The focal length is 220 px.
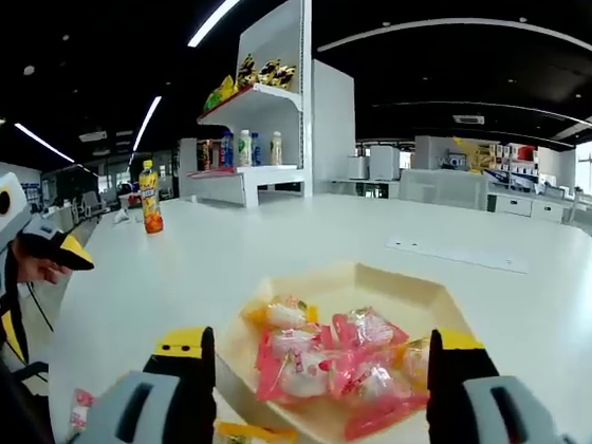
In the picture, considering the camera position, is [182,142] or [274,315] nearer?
[274,315]

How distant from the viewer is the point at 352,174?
2.595 meters

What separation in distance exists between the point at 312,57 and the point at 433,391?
12.272 ft

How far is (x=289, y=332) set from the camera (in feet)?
0.521

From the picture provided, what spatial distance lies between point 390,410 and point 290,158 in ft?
3.675

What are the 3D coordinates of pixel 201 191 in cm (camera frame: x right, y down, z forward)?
(-56.6, -17.8, 123.5)

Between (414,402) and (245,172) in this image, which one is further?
(245,172)

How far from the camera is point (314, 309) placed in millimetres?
219

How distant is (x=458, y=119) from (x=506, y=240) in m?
6.230

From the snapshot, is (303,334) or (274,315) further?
(274,315)

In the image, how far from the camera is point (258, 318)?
18.0 centimetres

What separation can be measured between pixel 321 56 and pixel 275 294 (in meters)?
3.806

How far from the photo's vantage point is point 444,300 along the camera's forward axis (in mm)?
171

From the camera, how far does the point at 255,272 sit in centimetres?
33.4

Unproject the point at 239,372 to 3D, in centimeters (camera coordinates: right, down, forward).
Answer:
(-4.0, 9.8, 11.9)

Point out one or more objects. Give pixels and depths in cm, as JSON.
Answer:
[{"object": "white shelf", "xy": [264, 129], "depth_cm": 117.1}, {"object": "orange drink bottle", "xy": [150, 198], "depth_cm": 56.4}, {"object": "dark ceiling", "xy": [481, 71], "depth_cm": 197.3}]

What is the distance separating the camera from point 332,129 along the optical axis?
2.913m

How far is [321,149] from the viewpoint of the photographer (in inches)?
110.28
